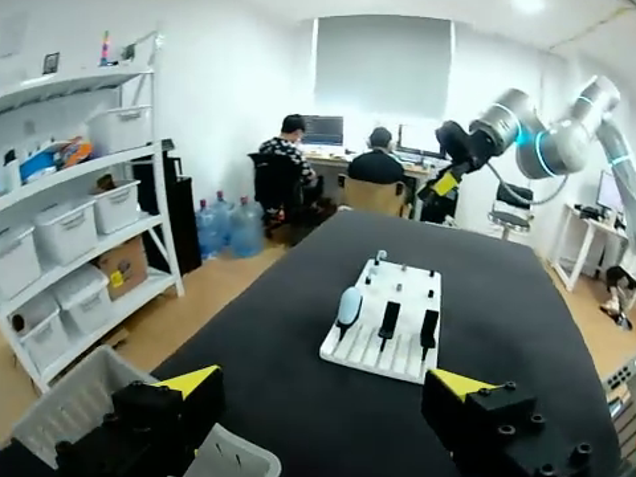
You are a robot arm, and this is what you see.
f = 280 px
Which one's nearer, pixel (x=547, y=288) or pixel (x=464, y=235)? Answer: pixel (x=547, y=288)
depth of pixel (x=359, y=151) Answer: roughly 2.814 meters
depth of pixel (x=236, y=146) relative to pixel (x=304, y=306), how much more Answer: roughly 2.084 meters
